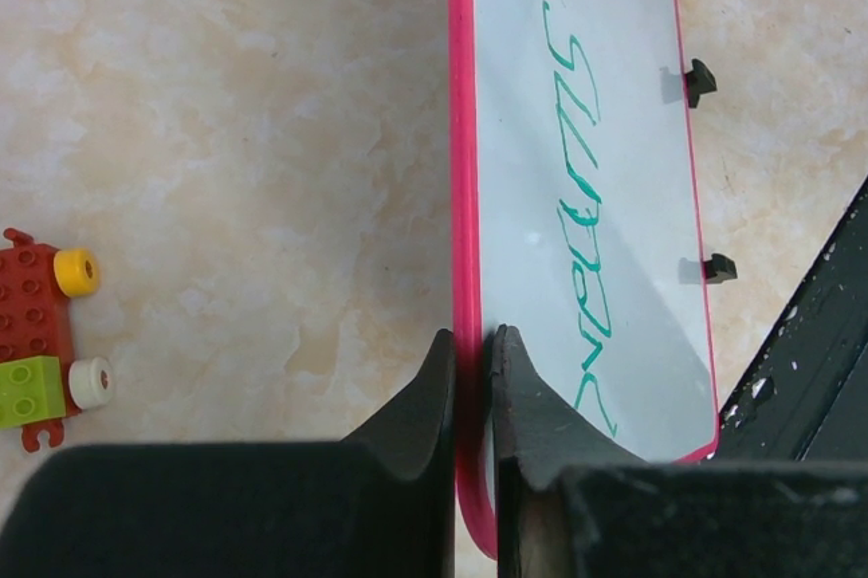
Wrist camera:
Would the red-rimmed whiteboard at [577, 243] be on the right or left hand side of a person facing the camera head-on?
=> Left
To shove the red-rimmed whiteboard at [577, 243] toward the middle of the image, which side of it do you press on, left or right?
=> Right
